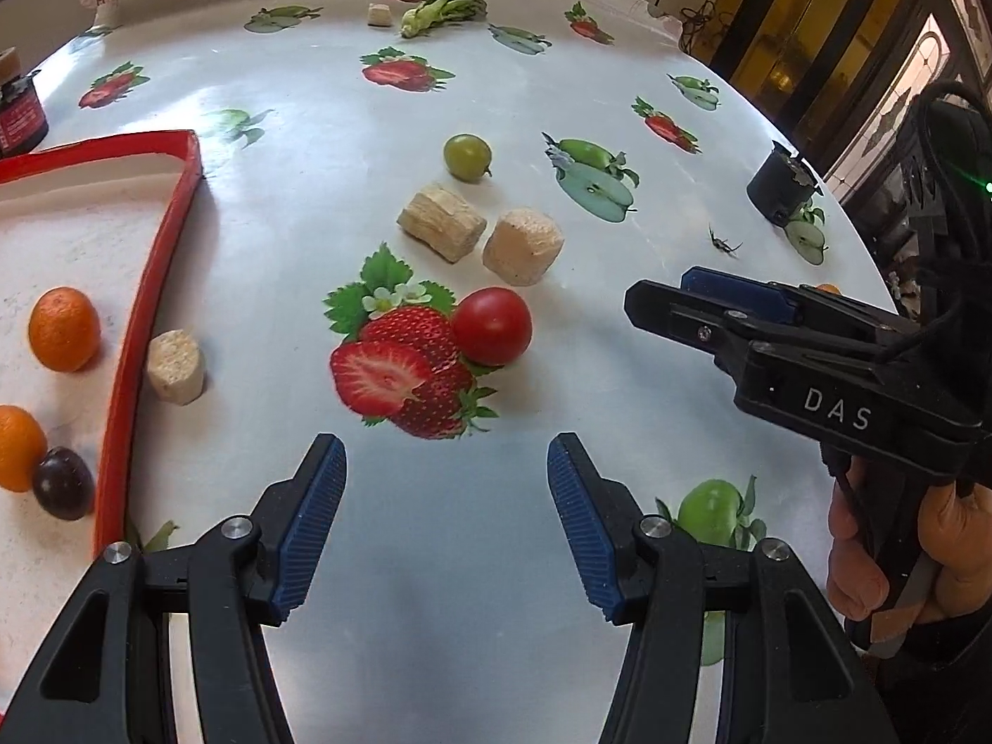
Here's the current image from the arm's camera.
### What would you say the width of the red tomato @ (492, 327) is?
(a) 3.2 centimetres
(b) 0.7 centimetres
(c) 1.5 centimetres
(a)

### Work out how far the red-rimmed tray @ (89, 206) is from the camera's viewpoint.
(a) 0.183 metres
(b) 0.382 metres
(a)

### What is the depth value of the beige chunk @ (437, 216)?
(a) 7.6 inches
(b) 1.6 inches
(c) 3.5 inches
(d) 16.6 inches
(a)

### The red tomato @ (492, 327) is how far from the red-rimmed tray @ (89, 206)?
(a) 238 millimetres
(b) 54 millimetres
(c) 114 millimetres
(a)

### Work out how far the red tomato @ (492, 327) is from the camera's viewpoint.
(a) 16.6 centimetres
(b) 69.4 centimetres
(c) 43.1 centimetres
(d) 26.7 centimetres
(a)

